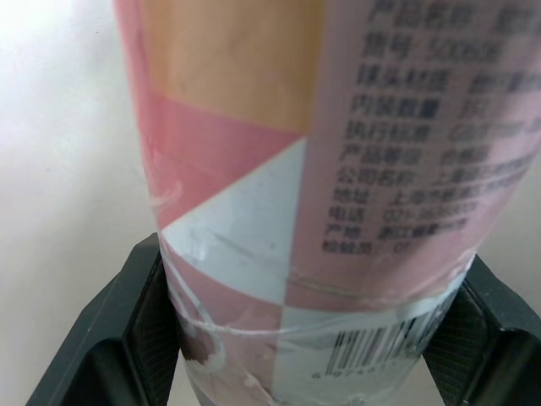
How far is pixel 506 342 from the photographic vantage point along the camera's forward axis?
5.8cm

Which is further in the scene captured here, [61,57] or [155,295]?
[61,57]

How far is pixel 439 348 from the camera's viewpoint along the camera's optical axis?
71mm

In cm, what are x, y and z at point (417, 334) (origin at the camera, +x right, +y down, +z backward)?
(2.7, 2.4, -6.2)

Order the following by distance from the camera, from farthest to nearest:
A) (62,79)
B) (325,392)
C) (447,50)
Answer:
(62,79) → (325,392) → (447,50)

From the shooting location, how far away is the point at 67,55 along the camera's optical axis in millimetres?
137

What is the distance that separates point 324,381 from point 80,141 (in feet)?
0.39

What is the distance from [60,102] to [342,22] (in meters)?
0.13

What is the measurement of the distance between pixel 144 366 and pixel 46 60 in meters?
0.14

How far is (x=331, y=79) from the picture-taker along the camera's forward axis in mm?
42

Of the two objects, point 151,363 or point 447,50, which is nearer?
point 447,50

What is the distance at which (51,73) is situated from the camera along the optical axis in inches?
5.33

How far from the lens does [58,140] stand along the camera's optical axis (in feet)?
0.41

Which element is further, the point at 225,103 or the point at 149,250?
the point at 149,250

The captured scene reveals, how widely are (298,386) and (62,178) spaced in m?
0.11

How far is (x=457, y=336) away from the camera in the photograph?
66 mm

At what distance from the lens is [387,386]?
0.07 meters

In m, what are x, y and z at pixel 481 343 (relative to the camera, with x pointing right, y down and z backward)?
(0.038, 0.026, -0.060)

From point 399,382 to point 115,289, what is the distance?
0.06 meters

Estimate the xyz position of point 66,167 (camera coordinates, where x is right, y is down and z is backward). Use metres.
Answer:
(-0.076, -0.013, -0.122)

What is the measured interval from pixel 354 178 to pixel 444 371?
0.05 meters

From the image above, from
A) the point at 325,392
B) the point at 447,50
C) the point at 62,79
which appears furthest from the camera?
the point at 62,79

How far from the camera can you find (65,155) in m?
0.12
